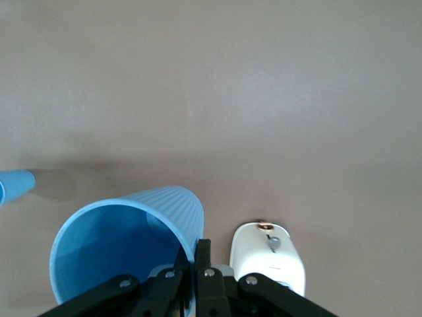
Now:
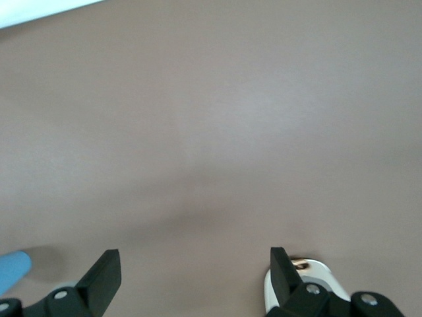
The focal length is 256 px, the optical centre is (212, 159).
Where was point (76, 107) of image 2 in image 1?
[97, 51]
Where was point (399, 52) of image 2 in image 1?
[392, 61]
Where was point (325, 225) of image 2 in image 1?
[294, 199]
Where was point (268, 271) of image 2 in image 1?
[239, 227]
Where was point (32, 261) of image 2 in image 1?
[36, 181]
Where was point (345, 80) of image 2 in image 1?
[340, 76]
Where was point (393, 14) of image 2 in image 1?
[395, 26]
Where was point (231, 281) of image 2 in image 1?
[205, 231]
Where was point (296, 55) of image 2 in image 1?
[302, 45]
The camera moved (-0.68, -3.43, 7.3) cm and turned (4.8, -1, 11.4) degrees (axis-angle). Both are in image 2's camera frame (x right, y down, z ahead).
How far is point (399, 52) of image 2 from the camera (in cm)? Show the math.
In image 1: (392, 61)
Lens distortion: small
Corrected for the turn = (392, 61) rotated by (-4.8, 1, -11.4) degrees = (372, 51)
Disparity in x = 372 - 399 = -27 px
Pixels from centre = 372 - 212 = 160 px
Depth = (focal length * move right - pixels from centre * move ahead) / disparity = (256 * (-0.68) - 160 * 7.3) / (-27) = (-174.08 - 1168) / (-27) = -1342.08 / (-27) = 49.7 cm
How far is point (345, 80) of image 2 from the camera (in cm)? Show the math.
In image 1: (340, 76)
Lens distortion: small
Corrected for the turn = (340, 76) rotated by (-4.8, 1, -11.4) degrees = (325, 75)
Disparity in x = 325 - 345 = -20 px
Pixels from centre = 325 - 212 = 113 px
Depth = (focal length * move right - pixels from centre * move ahead) / disparity = (256 * (-0.68) - 113 * 7.3) / (-20) = (-174.08 - 824.9) / (-20) = -998.98 / (-20) = 49.9 cm
